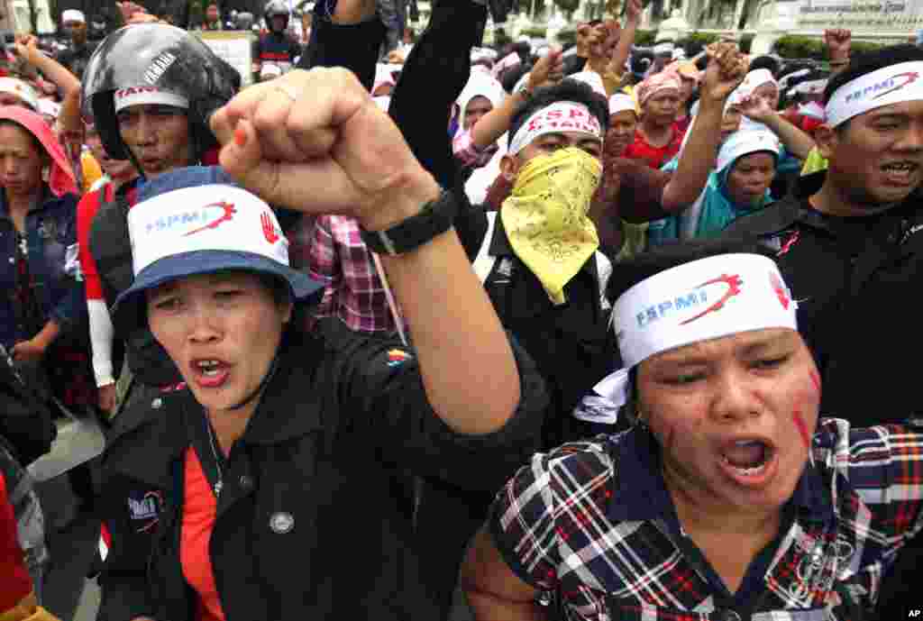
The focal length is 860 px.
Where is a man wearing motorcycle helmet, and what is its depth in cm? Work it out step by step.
Pixel: (157, 140)
Edge pixels: (110, 388), (165, 26)
Size in the image = sqrt((165 - 110)**2 + (388 - 26)**2) = 366 px
Physical size ~ 55.4 cm
Depth = focal length * physical size / size in the image = 860 * 55.4 / 366 = 130.2 cm
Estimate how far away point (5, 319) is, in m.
1.579
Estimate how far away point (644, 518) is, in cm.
82.5
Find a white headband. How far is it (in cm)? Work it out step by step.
Pixel: (695, 309)
Edge pixels: (593, 388), (780, 274)
Size in the image = sqrt((780 - 593)**2 + (388 - 274)**2) = 219 px
Physical size ~ 20.8 cm
Depth = focal length * physical size / size in the image = 860 * 20.8 / 219 = 81.7 cm
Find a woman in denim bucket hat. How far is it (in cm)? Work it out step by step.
Pixel: (296, 390)
Edge pixels: (262, 616), (347, 73)
Size in the image = sqrt((347 - 262)**2 + (616 - 73)**2) = 550 px
Physical size ~ 52.1 cm
Depth = focal length * physical size / size in the image = 860 * 52.1 / 550 = 81.5 cm
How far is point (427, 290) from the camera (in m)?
0.662
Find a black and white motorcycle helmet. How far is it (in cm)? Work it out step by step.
Pixel: (160, 73)
Edge pixels: (83, 78), (238, 80)
Size in the image = sqrt((238 - 83)**2 + (80 - 78)**2) = 155 px
Physical size ~ 23.5 cm
Depth = focal length * physical size / size in the image = 860 * 23.5 / 155 = 130.4 cm
